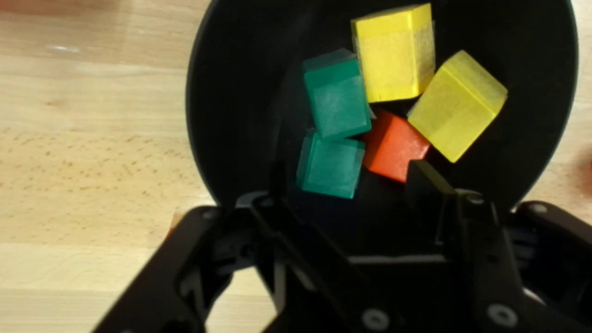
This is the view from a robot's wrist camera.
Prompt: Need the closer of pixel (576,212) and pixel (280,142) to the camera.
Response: pixel (280,142)

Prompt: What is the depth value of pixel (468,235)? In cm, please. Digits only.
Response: 9.7

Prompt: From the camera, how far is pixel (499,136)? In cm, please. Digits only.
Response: 17.8

